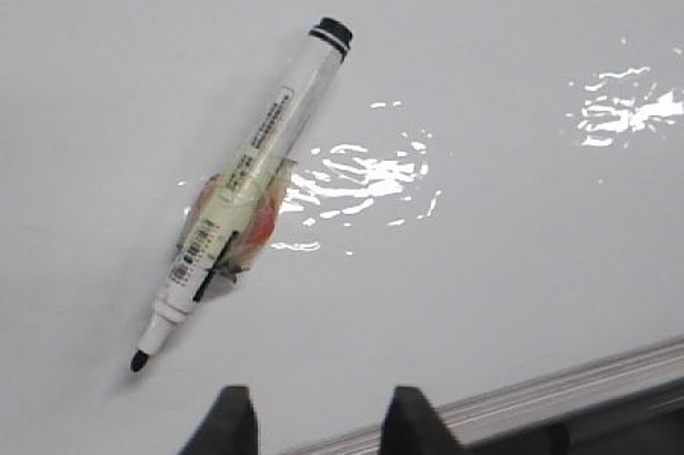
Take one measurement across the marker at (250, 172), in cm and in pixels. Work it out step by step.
Real size ≈ 13.8 cm
Endpoints: (132, 370), (340, 23)
Size in pixels = √((340 − 132)² + (370 − 23)²) = 405 px
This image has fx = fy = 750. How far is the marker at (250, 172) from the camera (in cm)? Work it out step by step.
Depth = focal length × real size ÷ size in pixels = 750 × 13.8 ÷ 405 = 25.6 cm
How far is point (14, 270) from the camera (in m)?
0.261
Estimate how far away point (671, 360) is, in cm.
32.3
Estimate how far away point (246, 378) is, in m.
0.284
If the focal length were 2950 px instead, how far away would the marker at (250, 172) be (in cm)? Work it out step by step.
Depth = focal length × real size ÷ size in pixels = 2950 × 13.8 ÷ 405 = 100.5 cm
